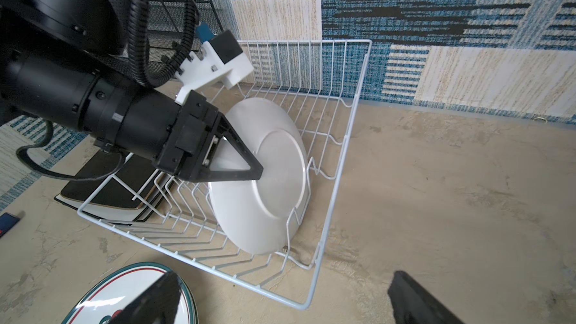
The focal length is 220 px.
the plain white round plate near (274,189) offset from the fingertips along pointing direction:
17.0 centimetres
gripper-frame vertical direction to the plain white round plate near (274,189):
Down
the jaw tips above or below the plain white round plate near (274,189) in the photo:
Below
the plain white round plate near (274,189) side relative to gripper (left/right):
Left
